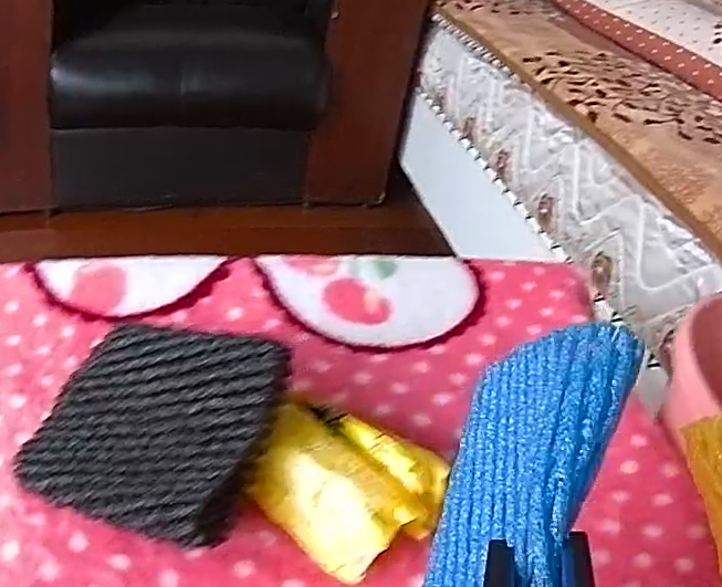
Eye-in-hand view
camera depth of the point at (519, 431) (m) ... 0.125
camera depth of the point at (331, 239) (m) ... 1.386
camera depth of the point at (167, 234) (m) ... 1.346
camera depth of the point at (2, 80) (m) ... 1.142
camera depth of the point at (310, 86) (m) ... 1.292
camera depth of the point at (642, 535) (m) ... 0.243
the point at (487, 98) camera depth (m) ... 1.069
